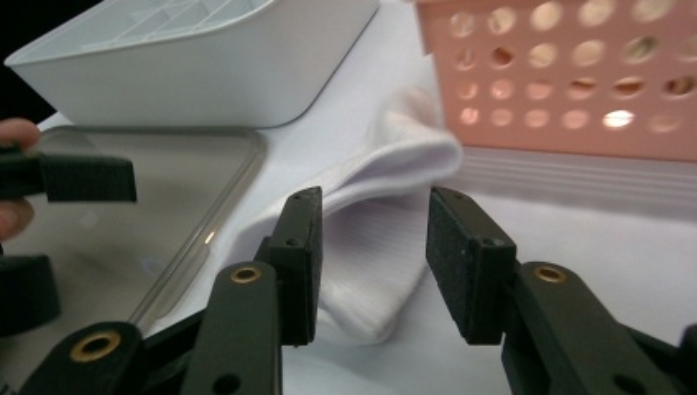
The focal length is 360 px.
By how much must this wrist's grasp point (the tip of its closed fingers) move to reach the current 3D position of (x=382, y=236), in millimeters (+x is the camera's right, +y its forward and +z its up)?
(7, 54, -11)

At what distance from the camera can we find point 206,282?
181 mm

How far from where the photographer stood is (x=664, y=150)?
148 millimetres

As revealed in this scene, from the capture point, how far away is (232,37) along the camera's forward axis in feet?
0.681

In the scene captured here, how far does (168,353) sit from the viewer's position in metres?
0.064

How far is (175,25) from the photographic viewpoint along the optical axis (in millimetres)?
359

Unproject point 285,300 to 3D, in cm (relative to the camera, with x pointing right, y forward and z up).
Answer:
(-1.3, 7.4, -2.1)

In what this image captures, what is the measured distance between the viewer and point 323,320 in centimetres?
12.7

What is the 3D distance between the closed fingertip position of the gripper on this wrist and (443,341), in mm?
55

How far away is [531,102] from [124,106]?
31.0 centimetres

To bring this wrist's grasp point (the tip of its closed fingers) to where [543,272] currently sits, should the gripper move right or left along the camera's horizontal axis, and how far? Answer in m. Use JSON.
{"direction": "right", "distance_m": 0.031}

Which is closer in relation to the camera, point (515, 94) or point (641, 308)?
point (641, 308)

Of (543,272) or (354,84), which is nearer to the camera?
(543,272)

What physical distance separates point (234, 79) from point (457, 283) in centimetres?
20.3

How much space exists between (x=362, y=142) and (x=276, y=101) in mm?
69

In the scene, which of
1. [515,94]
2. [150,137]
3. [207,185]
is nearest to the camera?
[515,94]

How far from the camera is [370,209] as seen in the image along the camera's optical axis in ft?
0.587

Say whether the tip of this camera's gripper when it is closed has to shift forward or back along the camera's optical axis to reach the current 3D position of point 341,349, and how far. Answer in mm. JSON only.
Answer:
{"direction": "forward", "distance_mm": 25}

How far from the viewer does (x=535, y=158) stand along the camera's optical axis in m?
0.174

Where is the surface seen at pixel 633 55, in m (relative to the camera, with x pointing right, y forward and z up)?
(0.101, 0.125, 0.050)

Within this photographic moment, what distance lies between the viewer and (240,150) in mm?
250

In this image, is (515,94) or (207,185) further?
(207,185)

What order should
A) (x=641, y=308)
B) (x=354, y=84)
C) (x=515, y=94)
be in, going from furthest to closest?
1. (x=354, y=84)
2. (x=515, y=94)
3. (x=641, y=308)

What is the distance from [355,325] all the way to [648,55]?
0.139 m

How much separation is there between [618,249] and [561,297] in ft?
0.310

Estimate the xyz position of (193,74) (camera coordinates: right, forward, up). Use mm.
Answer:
(-104, 239, 82)

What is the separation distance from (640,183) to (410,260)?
10.2 cm
